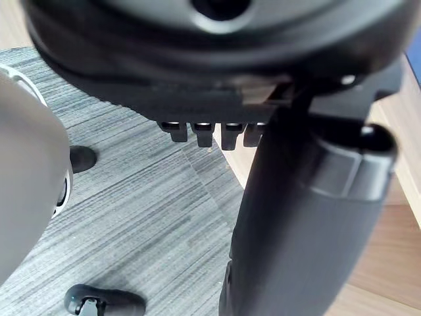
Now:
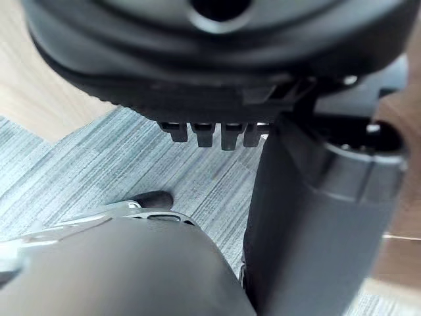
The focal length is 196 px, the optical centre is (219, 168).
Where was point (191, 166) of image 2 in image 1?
[131, 137]
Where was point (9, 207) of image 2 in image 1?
out of view
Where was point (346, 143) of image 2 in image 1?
on the gripper
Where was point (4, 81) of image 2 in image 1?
out of view
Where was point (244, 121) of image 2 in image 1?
on the gripper
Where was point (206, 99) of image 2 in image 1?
on the gripper
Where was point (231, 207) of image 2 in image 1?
[158, 191]
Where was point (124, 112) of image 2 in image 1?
hidden
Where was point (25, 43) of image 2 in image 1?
out of view
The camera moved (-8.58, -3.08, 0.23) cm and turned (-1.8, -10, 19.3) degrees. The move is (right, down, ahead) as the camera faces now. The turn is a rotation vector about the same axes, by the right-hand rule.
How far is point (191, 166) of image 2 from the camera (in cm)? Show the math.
Match in image 1: (131, 137)
Lens distortion: small
Without the rotation = (131, 137) rotated by (1.8, 10, -19.3) degrees = (163, 156)
Disparity in x = 163 - 191 = -28 px
Pixels from centre = 163 - 219 = -56 px
Depth = (focal length × move right - pixels from centre × move ahead) / disparity = (196 × (-8.58) - (-56) × 0.23) / (-28) = (-1681.68 - (-12.88)) / (-28) = -1668.8 / (-28) = 59.6 cm
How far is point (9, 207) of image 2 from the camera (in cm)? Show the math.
Match in image 1: out of view, so can't triangulate
Depth by eye ≈ 50.2 cm
